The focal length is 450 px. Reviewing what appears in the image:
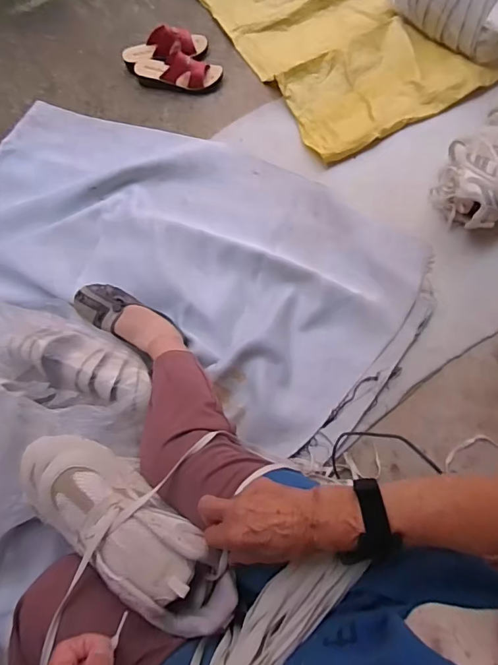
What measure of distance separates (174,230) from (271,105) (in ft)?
1.504

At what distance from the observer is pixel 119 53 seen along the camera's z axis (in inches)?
51.46

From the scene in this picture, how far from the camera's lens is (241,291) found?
97.8 cm

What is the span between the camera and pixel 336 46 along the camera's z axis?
1.243 m

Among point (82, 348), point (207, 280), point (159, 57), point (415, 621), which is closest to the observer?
point (415, 621)

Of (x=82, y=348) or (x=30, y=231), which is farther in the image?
(x=30, y=231)

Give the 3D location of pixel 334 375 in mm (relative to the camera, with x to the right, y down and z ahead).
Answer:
(173, 86, 915)

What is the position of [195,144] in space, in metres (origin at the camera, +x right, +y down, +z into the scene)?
(-0.132, -0.469, 1.130)

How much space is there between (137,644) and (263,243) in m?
0.801

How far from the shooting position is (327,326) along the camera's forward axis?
93.9cm

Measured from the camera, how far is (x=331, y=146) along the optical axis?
3.645 ft

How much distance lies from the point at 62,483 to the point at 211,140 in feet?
3.036

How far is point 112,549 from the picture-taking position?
0.456 metres

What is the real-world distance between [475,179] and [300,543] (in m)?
0.837

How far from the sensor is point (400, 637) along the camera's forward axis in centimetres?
33.4

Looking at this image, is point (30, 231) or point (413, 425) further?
point (30, 231)

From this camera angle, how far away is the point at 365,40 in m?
1.241

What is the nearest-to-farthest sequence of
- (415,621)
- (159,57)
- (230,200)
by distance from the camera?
(415,621)
(230,200)
(159,57)

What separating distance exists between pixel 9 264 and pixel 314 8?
3.600ft

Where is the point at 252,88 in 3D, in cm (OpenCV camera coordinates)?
(1.0, -64.6, 120.4)

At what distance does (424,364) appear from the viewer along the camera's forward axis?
919mm

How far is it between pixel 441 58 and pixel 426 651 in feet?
4.396

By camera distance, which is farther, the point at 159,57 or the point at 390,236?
the point at 159,57
